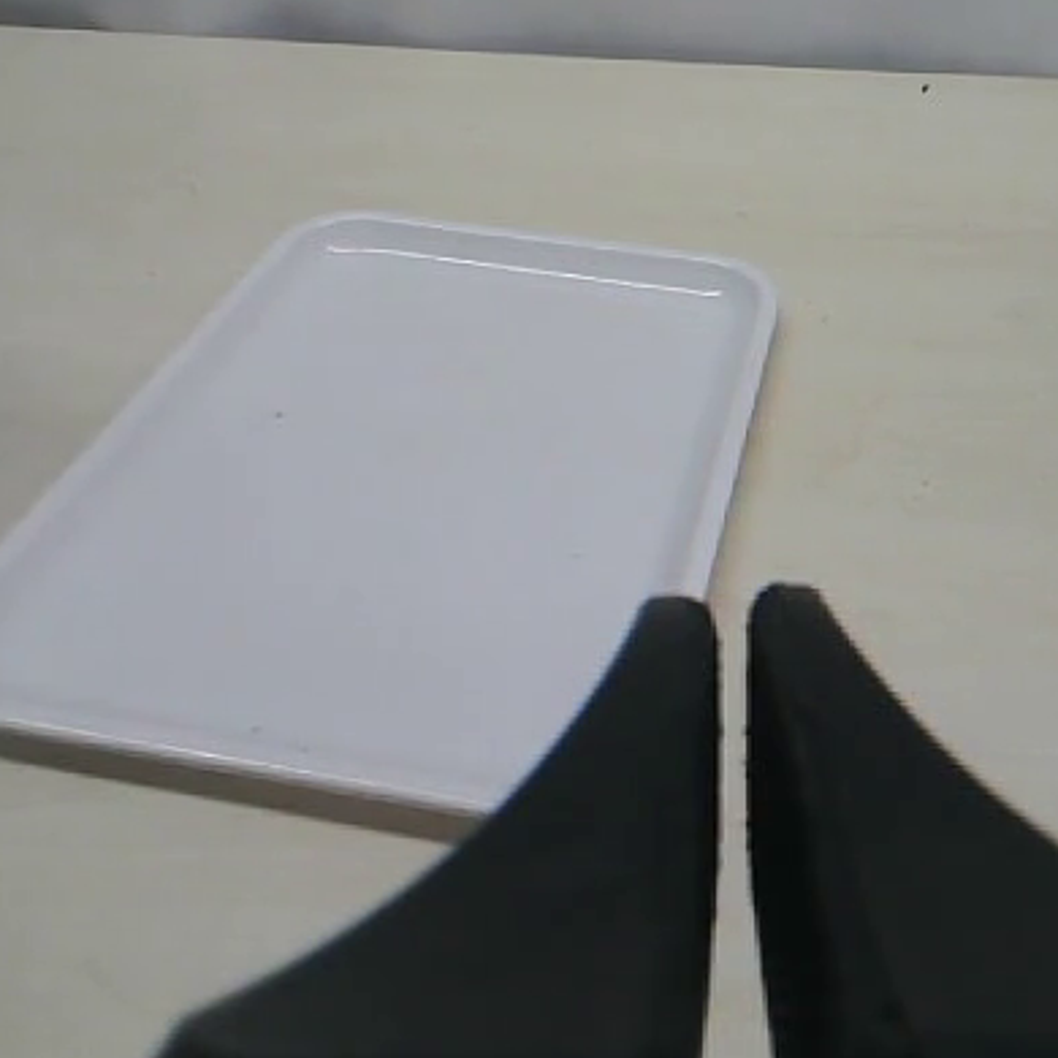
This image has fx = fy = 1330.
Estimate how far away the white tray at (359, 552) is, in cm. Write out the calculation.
True size ~ 19.5 cm
Edges: (94, 447), (711, 558)
Apparent size = sqrt((711 - 94)**2 + (558 - 447)**2) = 627 px
Depth = focal length * true size / apparent size = 1330 * 19.5 / 627 = 41.4 cm
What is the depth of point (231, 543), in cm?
39.5
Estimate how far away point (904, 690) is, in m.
0.352
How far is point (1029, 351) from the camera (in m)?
0.483
